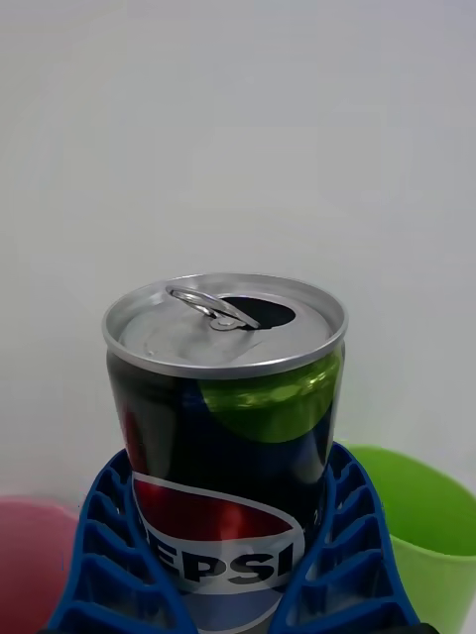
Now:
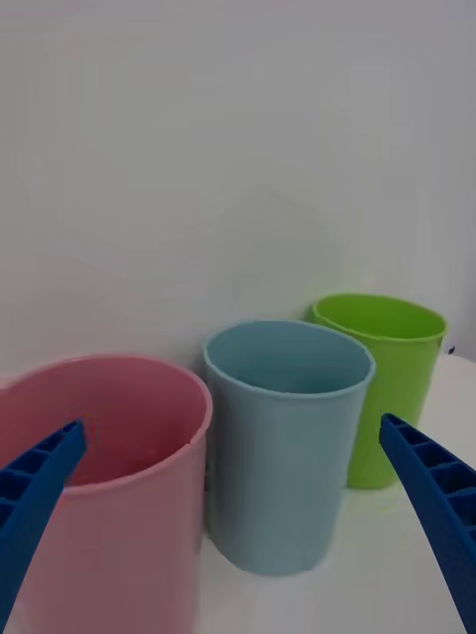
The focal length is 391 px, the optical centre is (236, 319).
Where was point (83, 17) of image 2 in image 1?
[85, 112]
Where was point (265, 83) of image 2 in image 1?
[300, 204]
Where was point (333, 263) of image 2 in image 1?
[359, 413]
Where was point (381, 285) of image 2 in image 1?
[418, 444]
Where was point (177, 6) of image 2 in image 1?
[204, 113]
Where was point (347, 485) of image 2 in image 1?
out of view
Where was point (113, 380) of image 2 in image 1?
[22, 545]
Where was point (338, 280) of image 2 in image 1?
[363, 434]
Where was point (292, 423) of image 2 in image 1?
out of view
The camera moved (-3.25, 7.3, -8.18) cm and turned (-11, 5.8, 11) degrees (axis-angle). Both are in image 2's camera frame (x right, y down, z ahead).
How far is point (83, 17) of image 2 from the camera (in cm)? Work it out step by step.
Same point in image 1: (85, 112)
Lens distortion: small
Corrected for the turn = (85, 112) rotated by (11, -5.8, -11) degrees = (-39, 34)
Shift in x = -39 - 83 = -122 px
Pixels from centre = -39 - 236 = -275 px
Depth = (focal length * move right - pixels from centre * move ahead) / shift = (391 * (-3.25) - (-275) * (-8.18)) / (-122) = (-1270.75 - 2249.5) / (-122) = -3520.25 / (-122) = 28.9 cm
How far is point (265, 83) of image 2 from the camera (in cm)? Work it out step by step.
Same point in image 1: (300, 204)
Lens distortion: small
Corrected for the turn = (300, 204) rotated by (11, -5.8, -11) degrees = (231, 111)
Shift in x = 231 - 265 = -34 px
Pixels from centre = 231 - 236 = -5 px
Depth = (focal length * move right - pixels from centre * move ahead) / shift = (391 * (-3.25) - (-5) * (-8.18)) / (-34) = (-1270.75 - 40.9) / (-34) = -1311.65 / (-34) = 38.6 cm
